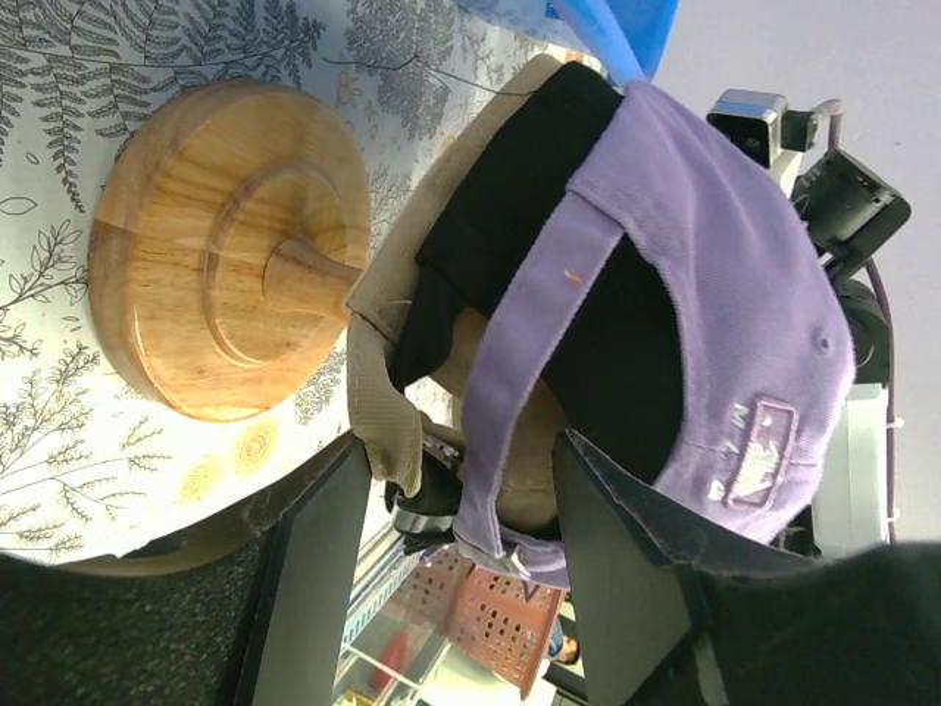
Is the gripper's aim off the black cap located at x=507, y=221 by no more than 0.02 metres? No
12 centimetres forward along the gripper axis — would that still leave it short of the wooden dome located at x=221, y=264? No
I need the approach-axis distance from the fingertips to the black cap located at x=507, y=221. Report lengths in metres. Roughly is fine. 0.04 metres or so.
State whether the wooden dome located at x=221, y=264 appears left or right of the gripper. Left!
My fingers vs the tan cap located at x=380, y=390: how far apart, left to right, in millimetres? Something like 19 millimetres to the left.
